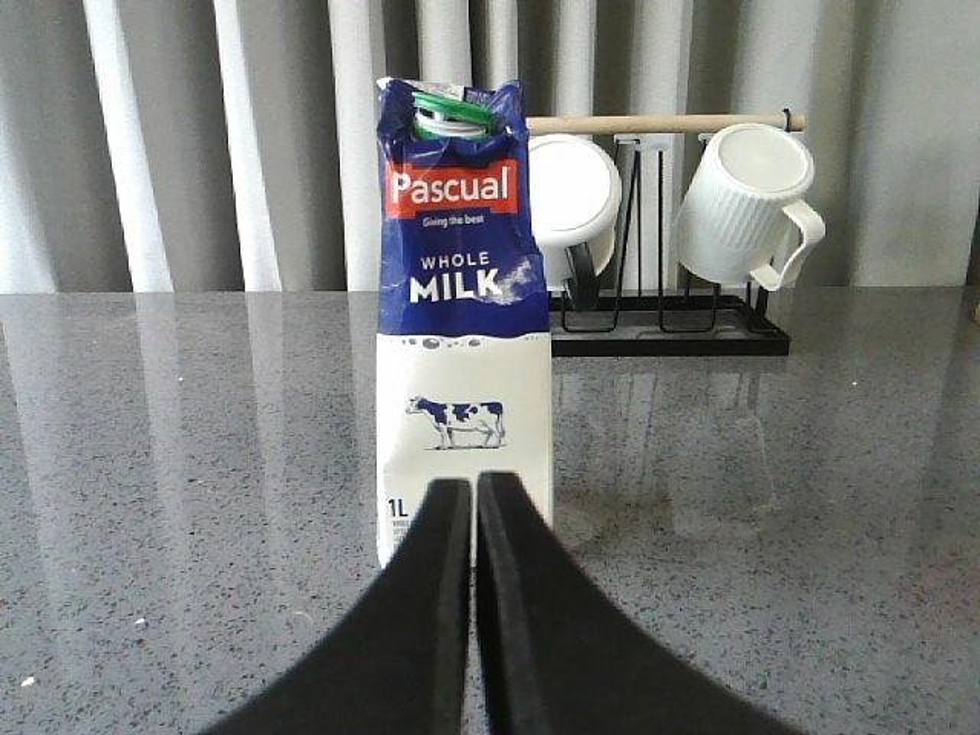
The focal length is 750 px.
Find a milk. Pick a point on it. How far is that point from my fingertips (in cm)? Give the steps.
Where the fingertips would meet: at (487, 551), depth ≈ 11.6 cm
Milk: at (463, 307), depth ≈ 28.0 cm
Ahead = object depth - fingertip depth = 28.0 - 11.6 = 16.4 cm
Right of the fingertips ≈ -1.0 cm
Down from the fingertips ≈ -4.4 cm
Straight-line distance = √(ahead² + right² + down²) = √(16.4² + (-1.0)² + (-4.4)²) = 17.0 cm
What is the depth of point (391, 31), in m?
0.710
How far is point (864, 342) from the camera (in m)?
0.604
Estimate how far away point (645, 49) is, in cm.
69.2
